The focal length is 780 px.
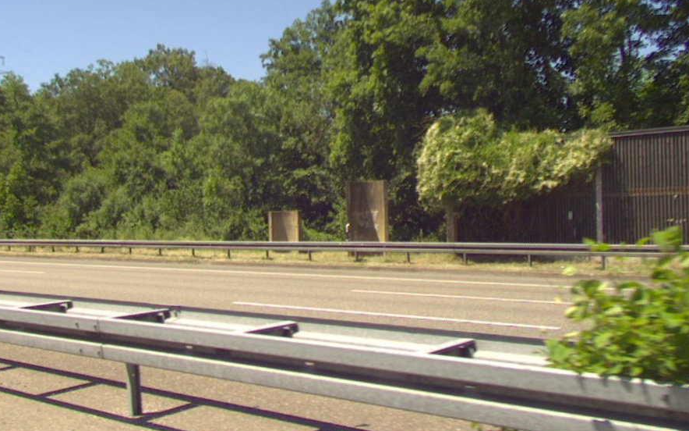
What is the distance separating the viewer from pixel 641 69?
85.0 ft

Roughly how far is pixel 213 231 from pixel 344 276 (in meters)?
12.8

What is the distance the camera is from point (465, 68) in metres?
25.8

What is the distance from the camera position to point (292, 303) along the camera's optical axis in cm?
1409

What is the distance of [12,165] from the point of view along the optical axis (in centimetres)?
4505

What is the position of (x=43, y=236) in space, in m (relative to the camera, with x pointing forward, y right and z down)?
(41.50, -16.70, 1.11)

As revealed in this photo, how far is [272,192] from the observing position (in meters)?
36.7

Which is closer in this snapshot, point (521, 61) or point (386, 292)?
point (386, 292)

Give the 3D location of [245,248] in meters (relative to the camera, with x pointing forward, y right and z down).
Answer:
(28.77, -3.70, 1.19)

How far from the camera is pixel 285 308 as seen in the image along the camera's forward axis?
43.3 feet

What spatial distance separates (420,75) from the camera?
93.8ft

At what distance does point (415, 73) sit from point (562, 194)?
280 inches

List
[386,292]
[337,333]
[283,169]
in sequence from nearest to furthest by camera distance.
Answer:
[337,333] → [386,292] → [283,169]

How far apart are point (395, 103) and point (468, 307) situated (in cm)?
1574

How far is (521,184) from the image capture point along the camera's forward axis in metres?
24.3

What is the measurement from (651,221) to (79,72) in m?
60.0

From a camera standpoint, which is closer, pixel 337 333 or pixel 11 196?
pixel 337 333

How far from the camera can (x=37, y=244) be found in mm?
36858

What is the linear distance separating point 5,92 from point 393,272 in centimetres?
4298

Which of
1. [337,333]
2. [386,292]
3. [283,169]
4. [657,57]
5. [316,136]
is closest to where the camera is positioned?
[337,333]

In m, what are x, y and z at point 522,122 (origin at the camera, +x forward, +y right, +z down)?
(26.65, 5.82, -2.98)

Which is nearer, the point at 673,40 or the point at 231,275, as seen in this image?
the point at 231,275

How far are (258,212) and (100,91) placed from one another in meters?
47.2
